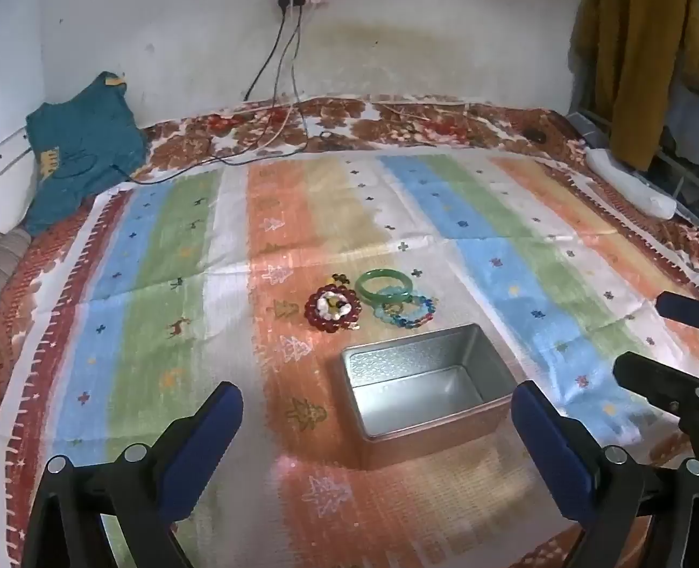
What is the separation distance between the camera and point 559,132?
0.975 m

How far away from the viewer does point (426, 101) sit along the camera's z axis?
1028mm

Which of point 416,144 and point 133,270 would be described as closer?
point 133,270

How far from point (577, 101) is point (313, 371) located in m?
1.575

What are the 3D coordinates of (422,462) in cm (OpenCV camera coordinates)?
(6.3, 16.1, 26.1)

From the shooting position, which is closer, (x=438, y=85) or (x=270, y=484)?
(x=270, y=484)

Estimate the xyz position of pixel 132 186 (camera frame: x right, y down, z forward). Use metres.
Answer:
(-0.543, -0.242, 0.669)

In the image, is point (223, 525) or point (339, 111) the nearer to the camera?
point (223, 525)

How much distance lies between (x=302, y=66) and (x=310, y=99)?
0.124m

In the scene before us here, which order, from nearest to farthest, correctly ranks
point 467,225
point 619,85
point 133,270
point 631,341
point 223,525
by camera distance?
point 223,525 < point 631,341 < point 133,270 < point 467,225 < point 619,85

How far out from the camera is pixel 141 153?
0.760 m

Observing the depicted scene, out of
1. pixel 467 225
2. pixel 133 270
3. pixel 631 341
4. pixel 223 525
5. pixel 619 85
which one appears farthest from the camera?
pixel 619 85

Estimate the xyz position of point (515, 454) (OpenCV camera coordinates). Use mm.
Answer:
(154, 162, 255)

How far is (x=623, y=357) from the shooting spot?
10.8 cm

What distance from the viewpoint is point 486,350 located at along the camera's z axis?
293 mm

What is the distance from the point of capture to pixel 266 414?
0.288m

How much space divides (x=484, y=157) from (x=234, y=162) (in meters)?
0.684

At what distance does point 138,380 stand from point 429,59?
4.035 ft

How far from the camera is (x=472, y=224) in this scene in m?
0.570

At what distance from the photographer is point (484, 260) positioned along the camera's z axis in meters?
0.487

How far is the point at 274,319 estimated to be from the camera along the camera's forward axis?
15.32 inches

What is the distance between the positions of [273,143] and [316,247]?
47.9cm

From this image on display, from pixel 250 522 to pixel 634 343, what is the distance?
54.1cm
